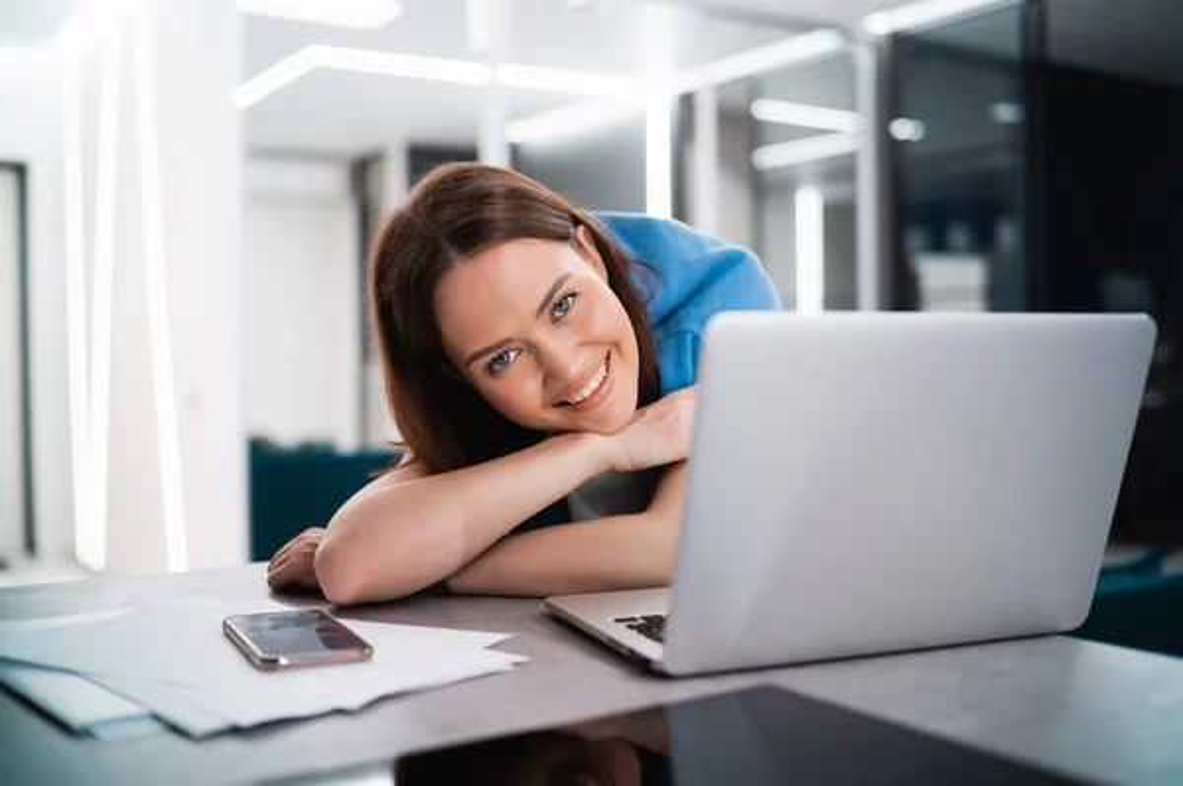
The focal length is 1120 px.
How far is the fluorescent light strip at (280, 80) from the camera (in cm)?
516.8
